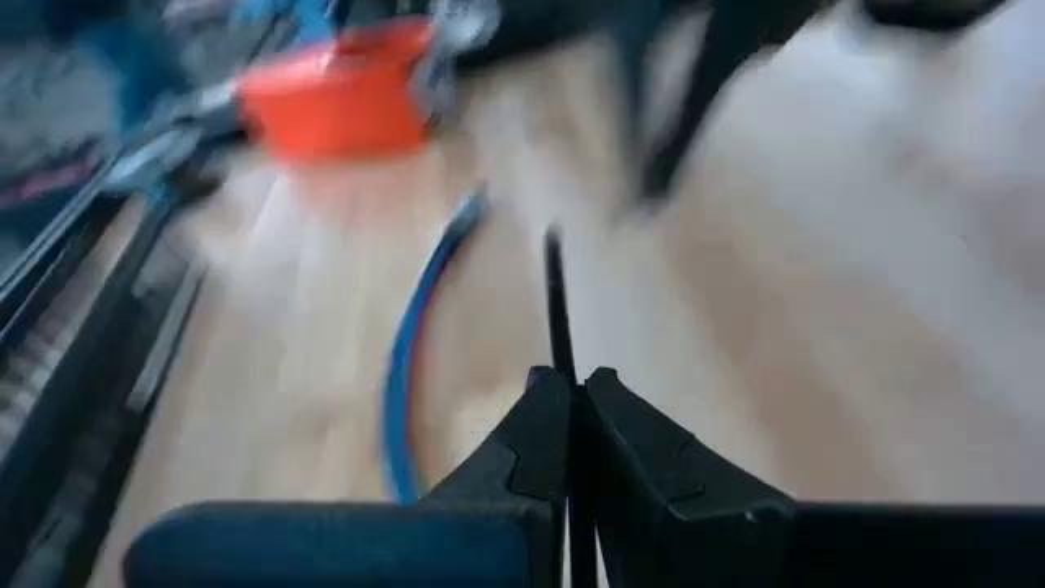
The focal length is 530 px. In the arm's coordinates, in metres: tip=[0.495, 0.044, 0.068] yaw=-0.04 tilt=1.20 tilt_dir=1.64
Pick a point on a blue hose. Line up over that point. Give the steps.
Blue hose: pixel (400, 459)
Going straight down, the gripper lands at: (625, 539)
Gap right in the image ≈ -0.078 m
Gap up in the image ≈ 0.037 m
Image right, in the arm's axes = (cos(yaw), sin(yaw)) = (cos(-0.04), sin(-0.04)) = (0.999, -0.040)
Image up, in the arm's axes = (-sin(yaw), cos(yaw)) = (0.040, 0.999)
Move = gap right × image right + gap up × image up = -0.078 × (0.999, -0.040) + 0.037 × (0.040, 0.999) = (-0.076, 0.040) m
Goal = tip + move = (0.495, 0.044) + (-0.076, 0.040) = (0.419, 0.084) m
Distance to move = √((-0.076)² + 0.040²) = 0.086 m
Lined up already (within 0.02 m)? 0.086 ≥ 0.02, so no
